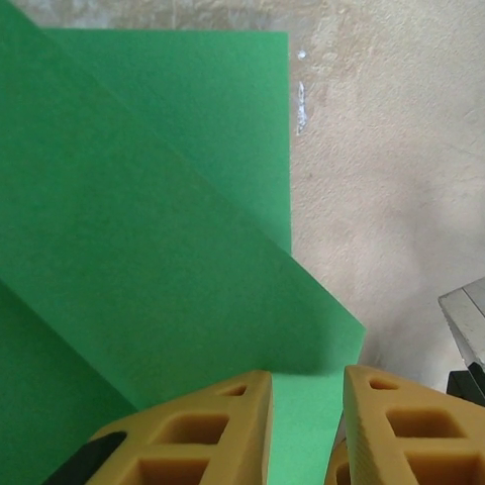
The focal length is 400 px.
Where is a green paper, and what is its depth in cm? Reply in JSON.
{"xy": [151, 275], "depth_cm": 8.0}
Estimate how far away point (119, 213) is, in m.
0.074
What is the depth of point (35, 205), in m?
0.067
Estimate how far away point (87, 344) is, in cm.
7.6
